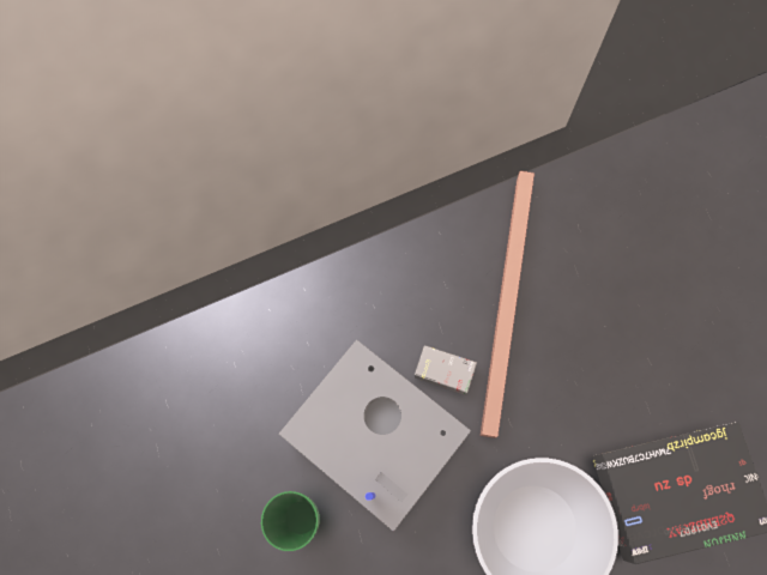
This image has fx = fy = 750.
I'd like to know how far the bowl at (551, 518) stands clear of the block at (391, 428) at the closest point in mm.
41 mm
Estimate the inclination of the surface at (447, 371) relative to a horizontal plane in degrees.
0 deg
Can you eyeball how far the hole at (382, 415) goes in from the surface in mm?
19 mm
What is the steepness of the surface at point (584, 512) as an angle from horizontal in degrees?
59 deg
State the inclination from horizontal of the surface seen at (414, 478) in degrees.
0 deg
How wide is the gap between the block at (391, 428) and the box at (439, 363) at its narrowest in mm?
12 mm
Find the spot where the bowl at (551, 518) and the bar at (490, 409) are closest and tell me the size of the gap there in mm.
35 mm
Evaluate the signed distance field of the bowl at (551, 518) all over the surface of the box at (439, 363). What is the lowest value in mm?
83 mm
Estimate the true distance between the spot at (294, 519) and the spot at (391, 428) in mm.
132 mm
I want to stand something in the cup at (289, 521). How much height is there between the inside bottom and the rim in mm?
74 mm
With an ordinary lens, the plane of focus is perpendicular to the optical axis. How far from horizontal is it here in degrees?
15 deg
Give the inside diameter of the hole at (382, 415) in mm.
35 mm
